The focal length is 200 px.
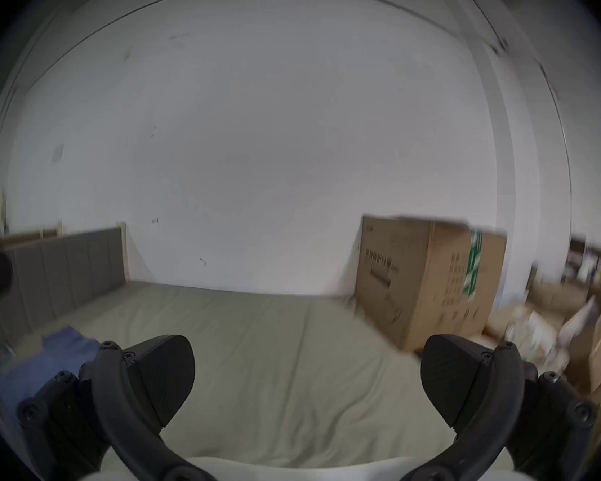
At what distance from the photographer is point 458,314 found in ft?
2.075

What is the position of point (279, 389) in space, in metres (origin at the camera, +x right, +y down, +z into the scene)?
(-0.061, 0.405, 0.459)

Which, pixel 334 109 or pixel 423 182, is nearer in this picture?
pixel 334 109

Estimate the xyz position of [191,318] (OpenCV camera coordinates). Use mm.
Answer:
(-470, 333, 765)

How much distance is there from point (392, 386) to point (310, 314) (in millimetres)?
526

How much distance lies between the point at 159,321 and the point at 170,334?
119 mm

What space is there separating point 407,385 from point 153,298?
1.166 m

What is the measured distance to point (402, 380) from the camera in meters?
0.488

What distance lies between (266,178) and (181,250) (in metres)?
0.655

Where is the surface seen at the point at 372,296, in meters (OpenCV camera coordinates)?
(0.361, 0.283, 0.958)

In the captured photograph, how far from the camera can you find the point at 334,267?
3.944ft

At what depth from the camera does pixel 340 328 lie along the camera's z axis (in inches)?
32.38

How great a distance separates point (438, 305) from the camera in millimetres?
618

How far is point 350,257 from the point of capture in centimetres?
120.6

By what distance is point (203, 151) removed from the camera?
102.8 cm

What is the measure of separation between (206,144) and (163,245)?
2.148 ft

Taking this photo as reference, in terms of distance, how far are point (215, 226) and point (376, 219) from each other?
878 millimetres

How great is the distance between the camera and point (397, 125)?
1097 mm

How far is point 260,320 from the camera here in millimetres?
846
